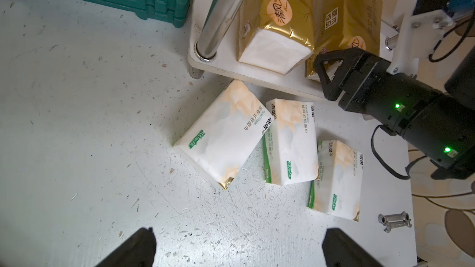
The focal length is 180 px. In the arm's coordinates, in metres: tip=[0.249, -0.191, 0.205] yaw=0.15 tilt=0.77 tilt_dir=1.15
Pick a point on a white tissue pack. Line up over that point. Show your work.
White tissue pack: pixel (218, 143)
Spot straight below the gripper: (179, 192)
Offset right in the picture ≈ 0.038 m
Offset up in the picture ≈ 0.064 m
Picture right, in the arm's axes = (cos(yaw), sin(yaw)) = (cos(0.15), sin(0.15)) = (0.989, 0.149)
Picture up, in the arm's axes = (-sin(yaw), cos(yaw)) = (-0.149, 0.989)
Move = offset right × picture right + offset up × picture up = 0.038 × (0.989, 0.149) + 0.064 × (-0.149, 0.989) = (0.028, 0.069) m
New position = tip + move = (0.249, -0.191) + (0.028, 0.069) = (0.277, -0.122) m
Length of the move = √(0.028² + 0.069²) = 0.074 m
Lined up before the move (within 0.02 m)? 0.074 ≥ 0.02, so no
